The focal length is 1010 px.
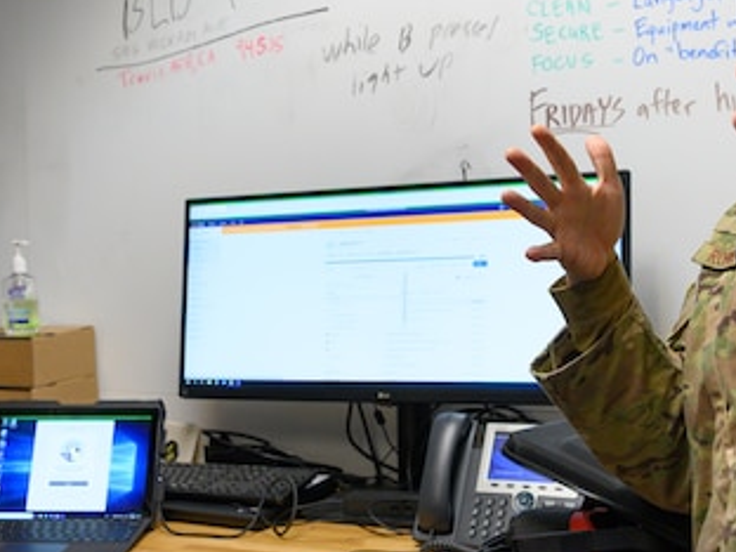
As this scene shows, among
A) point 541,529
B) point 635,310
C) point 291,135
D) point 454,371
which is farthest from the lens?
point 291,135

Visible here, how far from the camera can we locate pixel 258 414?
2170 mm

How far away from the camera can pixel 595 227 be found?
3.62 feet

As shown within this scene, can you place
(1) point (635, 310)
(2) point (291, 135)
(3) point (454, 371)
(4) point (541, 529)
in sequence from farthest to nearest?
(2) point (291, 135)
(3) point (454, 371)
(4) point (541, 529)
(1) point (635, 310)

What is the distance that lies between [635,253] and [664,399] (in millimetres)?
759

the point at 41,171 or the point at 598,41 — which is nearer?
the point at 598,41

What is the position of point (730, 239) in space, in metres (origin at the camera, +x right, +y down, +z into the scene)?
(0.39, -0.04, 1.08)

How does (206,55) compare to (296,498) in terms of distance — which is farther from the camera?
(206,55)

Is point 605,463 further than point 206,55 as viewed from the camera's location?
No

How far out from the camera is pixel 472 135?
1964 millimetres

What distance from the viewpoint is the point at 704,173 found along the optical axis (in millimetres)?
1801

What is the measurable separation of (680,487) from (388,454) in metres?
0.97

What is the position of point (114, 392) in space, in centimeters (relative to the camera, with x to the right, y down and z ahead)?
(-58, 27, 232)

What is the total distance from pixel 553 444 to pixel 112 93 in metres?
1.38

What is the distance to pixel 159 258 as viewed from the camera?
2.26 meters

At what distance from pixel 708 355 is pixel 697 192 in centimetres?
84

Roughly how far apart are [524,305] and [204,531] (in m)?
0.69

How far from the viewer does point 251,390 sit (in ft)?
6.47

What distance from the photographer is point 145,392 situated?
2291 mm

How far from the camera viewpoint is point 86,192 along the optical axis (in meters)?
2.34

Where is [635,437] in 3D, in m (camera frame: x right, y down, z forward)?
(0.30, 0.18, 1.13)

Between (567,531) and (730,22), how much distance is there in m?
0.96

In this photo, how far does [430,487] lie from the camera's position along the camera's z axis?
1664mm
